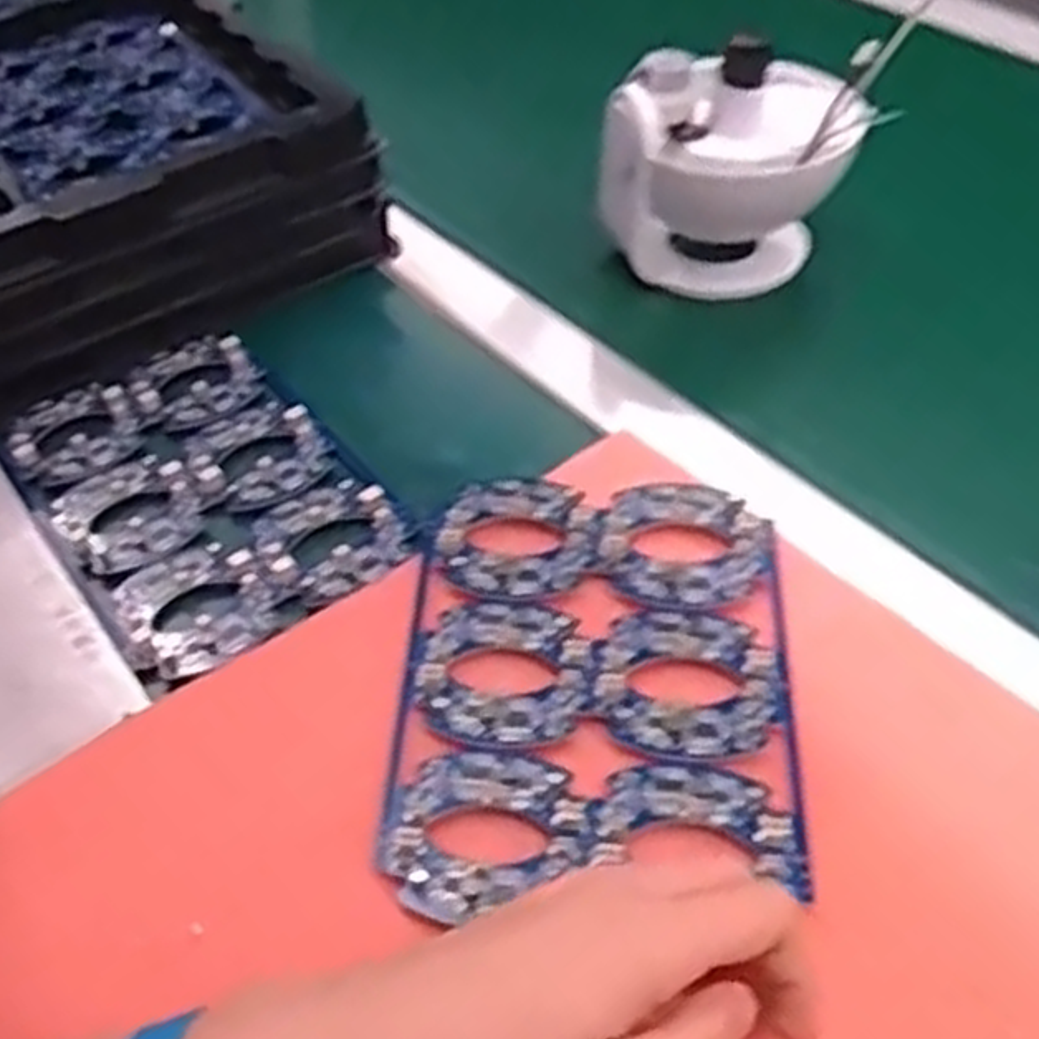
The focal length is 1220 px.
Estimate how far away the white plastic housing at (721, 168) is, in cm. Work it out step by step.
Opposite edges: (601, 118), (882, 118)
Physical size ≈ 14.0 cm
Size in pixels = 882 − 601 = 281 px
Distance = focal length × physical size / size in pixels = 1220 × 14.0 / 281 = 60.8 cm
